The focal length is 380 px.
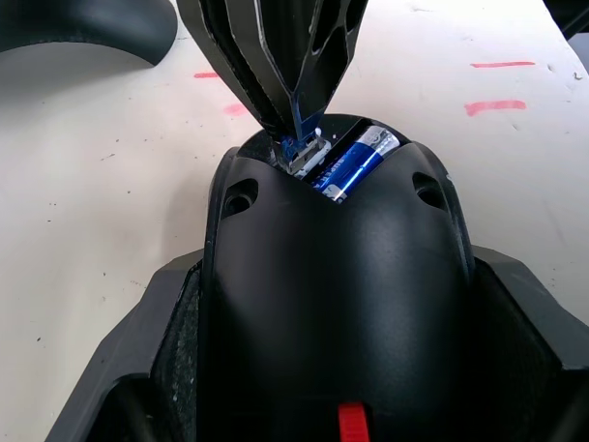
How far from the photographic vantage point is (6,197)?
0.392 ft

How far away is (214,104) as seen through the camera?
0.135m

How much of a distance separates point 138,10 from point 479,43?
130 millimetres

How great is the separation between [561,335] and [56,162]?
14.3cm

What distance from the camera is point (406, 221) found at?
0.264ft

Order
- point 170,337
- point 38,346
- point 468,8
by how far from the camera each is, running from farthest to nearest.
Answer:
point 468,8 → point 38,346 → point 170,337

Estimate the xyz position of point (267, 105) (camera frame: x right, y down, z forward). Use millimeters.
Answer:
(-6, -24, 80)

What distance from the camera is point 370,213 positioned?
0.080 metres

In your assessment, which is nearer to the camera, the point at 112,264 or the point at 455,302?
the point at 455,302

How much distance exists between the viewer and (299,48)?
0.066 meters

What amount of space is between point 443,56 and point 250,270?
117 millimetres

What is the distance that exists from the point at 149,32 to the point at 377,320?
0.134 meters

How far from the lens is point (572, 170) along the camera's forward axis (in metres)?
0.119

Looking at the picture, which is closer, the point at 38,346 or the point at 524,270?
the point at 524,270

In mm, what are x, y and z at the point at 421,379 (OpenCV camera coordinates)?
(23, 29, 70)

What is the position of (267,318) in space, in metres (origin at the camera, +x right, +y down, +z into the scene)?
(-0.005, 0.019, 0.073)

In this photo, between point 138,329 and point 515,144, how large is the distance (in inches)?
4.87

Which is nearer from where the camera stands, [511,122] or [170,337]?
[170,337]

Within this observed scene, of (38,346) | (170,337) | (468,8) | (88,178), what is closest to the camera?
(170,337)

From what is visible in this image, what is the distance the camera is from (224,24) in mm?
61

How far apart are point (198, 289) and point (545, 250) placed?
0.096 metres

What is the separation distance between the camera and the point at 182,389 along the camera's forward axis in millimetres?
65

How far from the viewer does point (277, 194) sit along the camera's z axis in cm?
8.4
